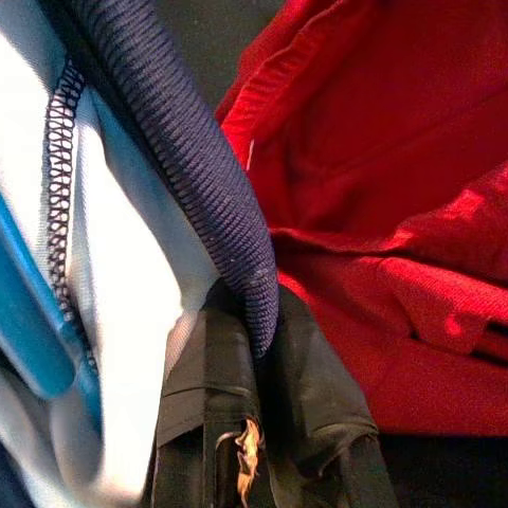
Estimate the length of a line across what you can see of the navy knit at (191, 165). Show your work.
True size ≈ 1.2 cm
Edge pixels: (167, 178), (228, 146)
Size in pixels = √((228 − 167)² + (178 − 146)²) = 69 px
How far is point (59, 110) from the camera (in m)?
0.081
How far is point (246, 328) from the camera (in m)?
0.074
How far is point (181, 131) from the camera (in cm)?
7.0
